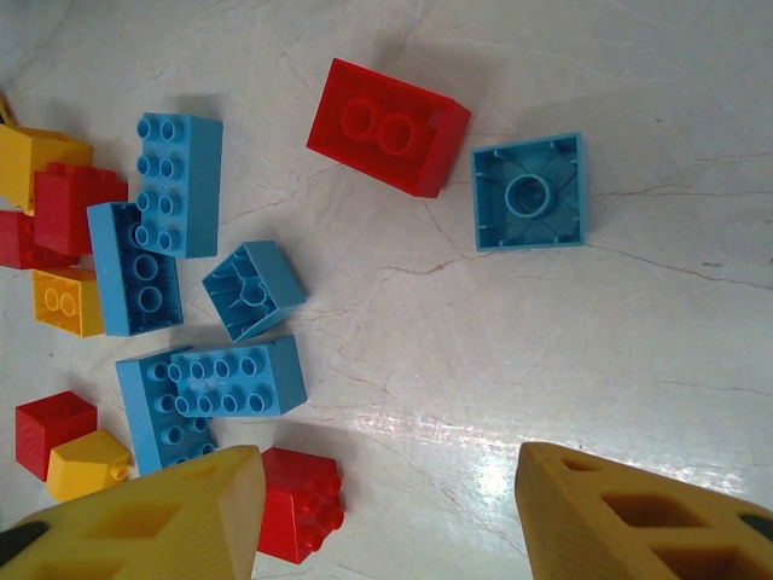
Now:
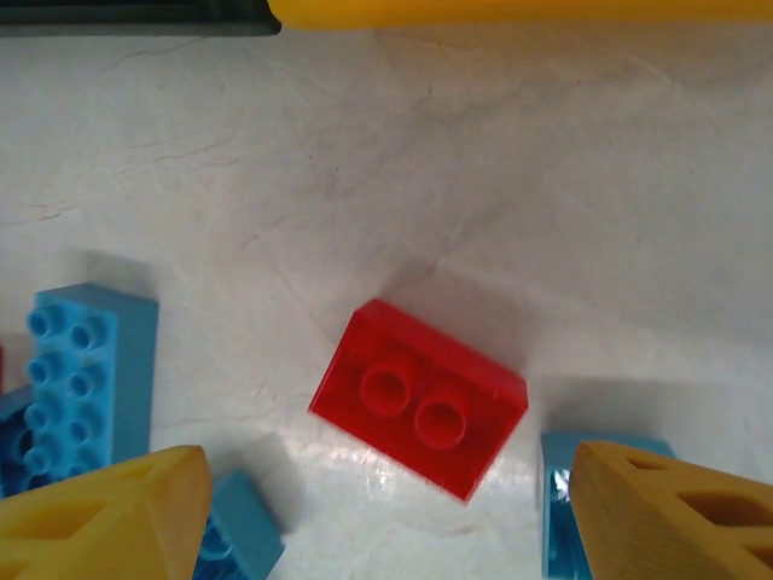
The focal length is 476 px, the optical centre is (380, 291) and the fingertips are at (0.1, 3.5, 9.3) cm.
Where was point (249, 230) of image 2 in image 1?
[279, 49]
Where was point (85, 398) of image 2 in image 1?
[169, 179]
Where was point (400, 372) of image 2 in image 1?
[366, 100]
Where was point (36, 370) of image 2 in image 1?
[142, 163]
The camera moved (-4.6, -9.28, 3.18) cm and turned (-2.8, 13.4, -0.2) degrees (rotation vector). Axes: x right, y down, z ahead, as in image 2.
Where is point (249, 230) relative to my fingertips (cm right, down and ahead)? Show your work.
Same point in image 1: (279, 49)
Lens distortion: small
With the camera's turn undone = (279, 49) rotated by (2.8, -13.4, 0.2) degrees = (150, -4)
Disparity in y = -4 − 230 = -234 px
Pixels from centre = -4 − 291 = -295 px
Depth = (focal length × move down − pixels from centre × move ahead) ÷ disparity = (476 × (-9.28) − (-295) × 3.18) ÷ (-234) = (-4417.28 − (-938.1)) ÷ (-234) = -3479.18 ÷ (-234) = 14.9 cm
Right of the camera = (x − centre x) × depth ÷ focal length = (249 − 380) × 14.9 ÷ 476 = -4.1 cm
Down from the camera = (y − centre y) × depth ÷ focal length = (230 − 291) × 14.9 ÷ 476 = -1.9 cm
From the fingertips = (right, down, depth) − fingertips = (-4.1, -1.9, 14.9) − (0.1, 3.5, 9.3) = (-4.2, -5.4, 5.6) cm
Between the fingers? no
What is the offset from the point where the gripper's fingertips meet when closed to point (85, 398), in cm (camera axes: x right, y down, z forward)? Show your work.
Same point in image 1: (169, 179)
Lens distortion: small
With the camera's turn undone = (169, 179) rotated by (2.8, -13.4, 0.2) degrees = (13, 134)
Disparity in y = 134 − 398 = -264 px
Pixels from centre = 134 − 291 = -157 px
Depth = (focal length × move down − pixels from centre × move ahead) ÷ disparity = (476 × (-9.28) − (-157) × 3.18) ÷ (-264) = (-4417.28 − (-499.26)) ÷ (-264) = -3918.02 ÷ (-264) = 14.8 cm
Right of the camera = (x − centre x) × depth ÷ focal length = (85 − 380) × 14.8 ÷ 476 = -9.2 cm
Down from the camera = (y − centre y) × depth ÷ focal length = (398 − 291) × 14.8 ÷ 476 = 3.3 cm
From the fingertips = (right, down, depth) − fingertips = (-9.2, 3.3, 14.8) − (0.1, 3.5, 9.3) = (-9.3, -0.2, 5.5) cm
Between the fingers? no
